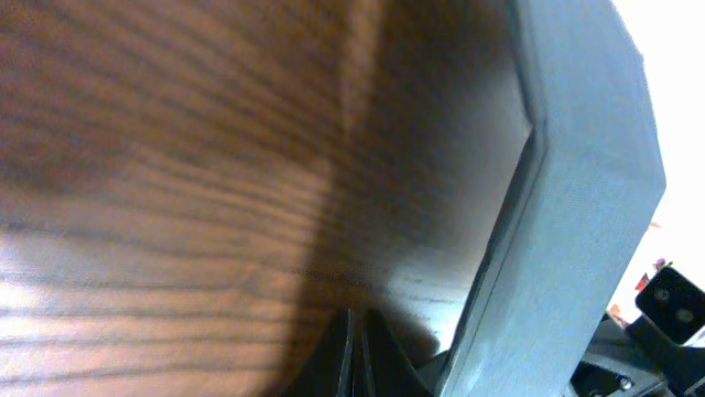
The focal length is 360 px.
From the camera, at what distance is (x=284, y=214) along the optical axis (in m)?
0.122

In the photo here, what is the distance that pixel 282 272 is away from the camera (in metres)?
0.134

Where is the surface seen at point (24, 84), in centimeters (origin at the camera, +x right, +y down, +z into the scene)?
(-6.1, -2.1, 6.6)

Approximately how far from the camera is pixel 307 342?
166 millimetres

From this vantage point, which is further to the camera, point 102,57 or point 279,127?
point 279,127

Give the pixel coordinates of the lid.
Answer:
(573, 221)

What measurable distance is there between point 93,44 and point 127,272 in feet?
0.186

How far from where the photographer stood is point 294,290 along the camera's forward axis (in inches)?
5.63

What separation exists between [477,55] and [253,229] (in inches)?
4.67

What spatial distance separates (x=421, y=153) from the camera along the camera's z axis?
15.8cm

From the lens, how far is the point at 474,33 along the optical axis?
146 millimetres

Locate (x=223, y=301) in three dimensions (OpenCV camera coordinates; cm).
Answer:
(-4.5, 3.5, 12.1)

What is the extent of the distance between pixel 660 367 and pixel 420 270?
0.183 meters

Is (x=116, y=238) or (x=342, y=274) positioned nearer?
(x=116, y=238)

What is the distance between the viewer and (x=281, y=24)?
93mm

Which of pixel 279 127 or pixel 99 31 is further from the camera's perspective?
pixel 279 127

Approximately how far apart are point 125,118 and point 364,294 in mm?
134

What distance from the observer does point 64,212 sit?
79 millimetres
